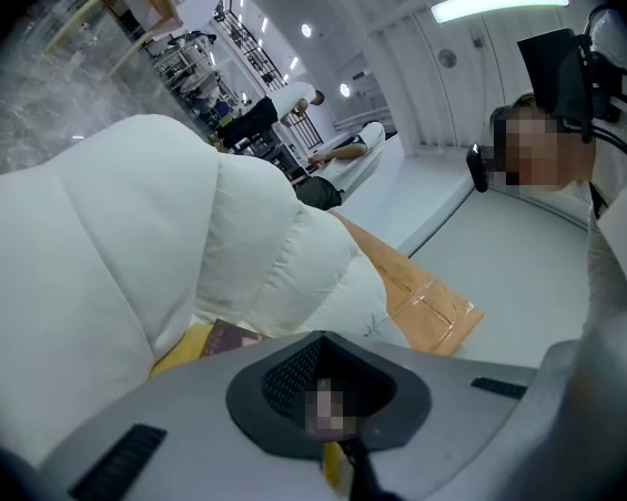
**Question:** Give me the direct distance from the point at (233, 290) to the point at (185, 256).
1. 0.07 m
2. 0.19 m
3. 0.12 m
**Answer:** 3

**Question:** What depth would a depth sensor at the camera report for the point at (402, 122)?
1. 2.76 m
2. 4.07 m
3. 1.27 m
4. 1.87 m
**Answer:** 4

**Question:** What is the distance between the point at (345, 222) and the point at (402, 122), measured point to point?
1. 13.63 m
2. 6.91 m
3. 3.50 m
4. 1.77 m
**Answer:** 4

